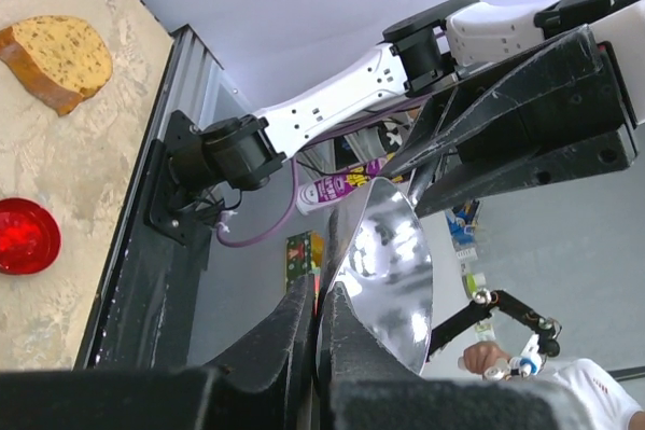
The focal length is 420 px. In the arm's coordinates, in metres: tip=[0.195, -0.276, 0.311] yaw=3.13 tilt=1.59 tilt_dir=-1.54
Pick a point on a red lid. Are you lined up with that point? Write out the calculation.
Red lid: at (27, 240)
Where the gripper would land if lowered vertically: left of the image
Offset right in the image ≈ 0.016 m
Offset up in the image ≈ 0.148 m
Image right, in the arm's axes = (cos(yaw), sin(yaw)) = (cos(3.13), sin(3.13)) = (-1.000, 0.012)
Image up, in the arm's axes = (-sin(yaw), cos(yaw)) = (-0.012, -1.000)
Move = offset right · image right + offset up · image up = 0.016 · (-1.000, 0.012) + 0.148 · (-0.012, -1.000) = (-0.018, -0.148) m
Target = tip + move = (0.195, -0.276) + (-0.018, -0.148) = (0.177, -0.424) m
Distance to move = √((-0.018)² + (-0.148)²) = 0.149 m
Lined up (within 0.02 m)? 0.149 ≥ 0.02, so no
